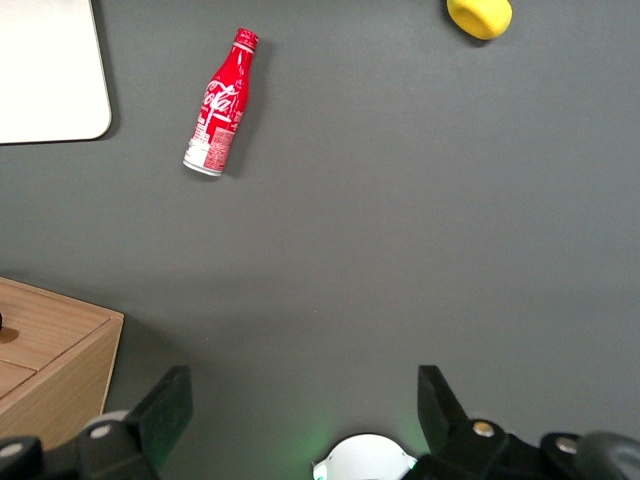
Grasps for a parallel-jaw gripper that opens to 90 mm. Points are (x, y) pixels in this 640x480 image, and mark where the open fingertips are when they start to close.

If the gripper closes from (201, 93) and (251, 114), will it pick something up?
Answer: Yes

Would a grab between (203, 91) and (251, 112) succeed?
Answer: Yes

